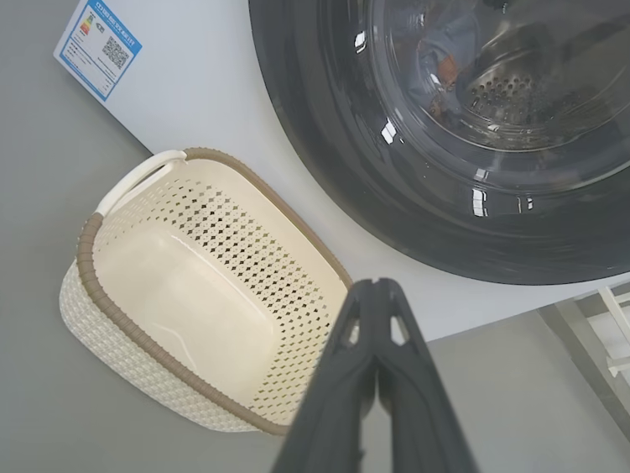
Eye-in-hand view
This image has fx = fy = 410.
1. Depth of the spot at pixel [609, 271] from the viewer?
It's about 0.350 m away.
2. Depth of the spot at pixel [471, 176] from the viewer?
It's about 0.397 m away.
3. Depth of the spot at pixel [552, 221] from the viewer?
It's about 0.356 m away.
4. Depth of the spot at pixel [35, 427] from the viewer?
It's about 0.376 m away.
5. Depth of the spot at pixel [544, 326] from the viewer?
It's about 1.320 m away.
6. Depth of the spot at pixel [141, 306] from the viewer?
It's about 0.485 m away.
